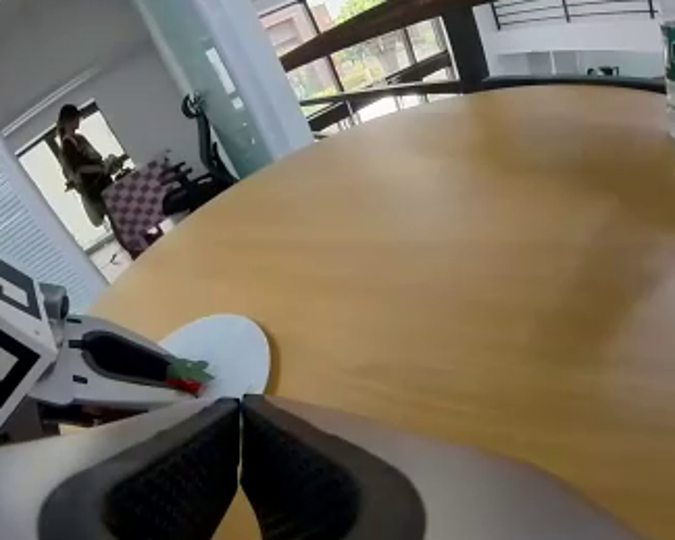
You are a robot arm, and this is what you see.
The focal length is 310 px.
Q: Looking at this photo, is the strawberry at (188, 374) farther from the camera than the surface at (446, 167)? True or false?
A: false
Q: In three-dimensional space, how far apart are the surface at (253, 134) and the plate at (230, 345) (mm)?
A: 1175 millimetres
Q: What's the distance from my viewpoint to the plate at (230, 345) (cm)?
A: 26.2 centimetres
